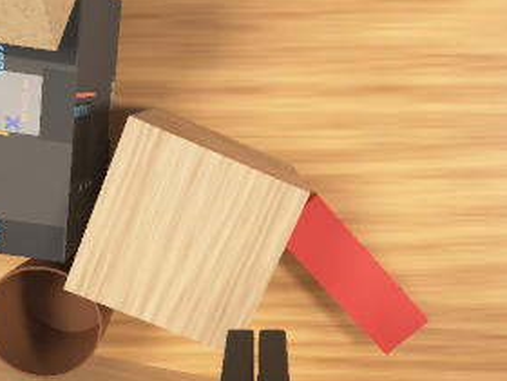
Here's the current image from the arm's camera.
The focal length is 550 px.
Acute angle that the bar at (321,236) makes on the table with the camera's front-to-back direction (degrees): 38
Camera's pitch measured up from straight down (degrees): 11
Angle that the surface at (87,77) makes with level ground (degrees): 90
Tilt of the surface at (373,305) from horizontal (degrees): 0
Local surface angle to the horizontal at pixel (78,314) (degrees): 0
